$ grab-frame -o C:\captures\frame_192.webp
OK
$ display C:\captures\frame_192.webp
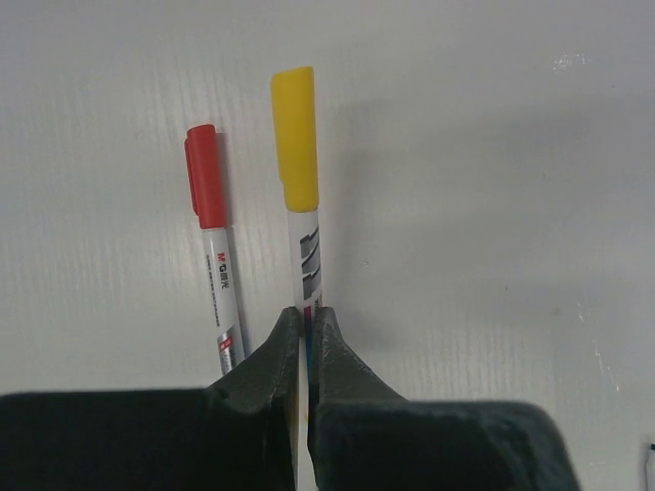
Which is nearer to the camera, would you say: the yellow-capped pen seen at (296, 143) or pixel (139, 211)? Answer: The yellow-capped pen seen at (296, 143), I think.
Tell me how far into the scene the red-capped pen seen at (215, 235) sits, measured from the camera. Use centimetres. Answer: I'd estimate 16.4 centimetres.
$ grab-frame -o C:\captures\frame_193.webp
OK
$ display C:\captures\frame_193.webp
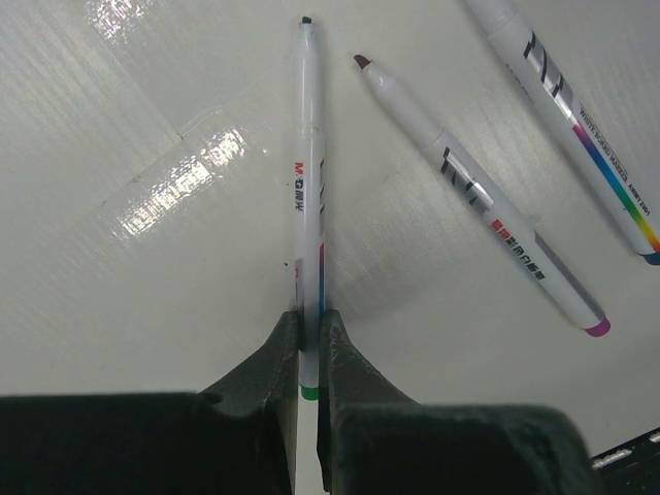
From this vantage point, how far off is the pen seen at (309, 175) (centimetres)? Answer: It's roughly 12.7 centimetres from the lens.
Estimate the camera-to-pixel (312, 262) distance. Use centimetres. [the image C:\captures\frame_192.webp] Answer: Depth: 12.8 centimetres.
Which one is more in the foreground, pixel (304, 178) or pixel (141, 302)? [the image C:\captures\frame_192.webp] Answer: I'd say pixel (304, 178).
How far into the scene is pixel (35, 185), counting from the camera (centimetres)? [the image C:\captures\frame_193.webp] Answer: Its depth is about 12.6 centimetres.
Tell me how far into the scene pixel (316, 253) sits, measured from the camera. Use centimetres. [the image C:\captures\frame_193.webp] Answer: Pixel (316, 253) sits about 13.4 centimetres away.
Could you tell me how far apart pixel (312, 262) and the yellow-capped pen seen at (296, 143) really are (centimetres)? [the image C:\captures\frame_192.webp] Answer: Looks like 4.1 centimetres.
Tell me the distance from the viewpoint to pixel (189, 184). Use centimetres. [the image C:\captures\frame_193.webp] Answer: It's roughly 12.8 centimetres from the lens.
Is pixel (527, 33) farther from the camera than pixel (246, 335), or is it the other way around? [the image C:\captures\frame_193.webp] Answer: Pixel (246, 335) is deeper.
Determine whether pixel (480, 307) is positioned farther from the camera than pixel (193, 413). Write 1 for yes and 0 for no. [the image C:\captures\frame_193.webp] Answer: 1
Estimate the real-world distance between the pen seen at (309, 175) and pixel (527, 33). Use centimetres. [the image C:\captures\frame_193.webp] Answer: 7.3 centimetres or so.
